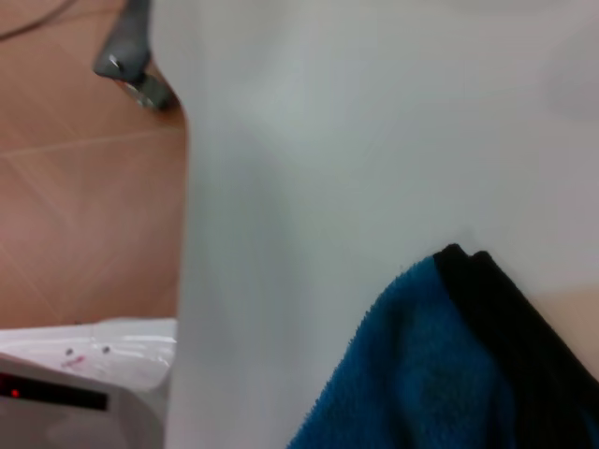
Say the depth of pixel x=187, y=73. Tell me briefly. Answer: It's roughly 11.4 inches from the lens.
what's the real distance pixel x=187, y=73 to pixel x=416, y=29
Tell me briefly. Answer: It comes to 4.5 inches.
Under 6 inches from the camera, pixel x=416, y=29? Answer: Nope.
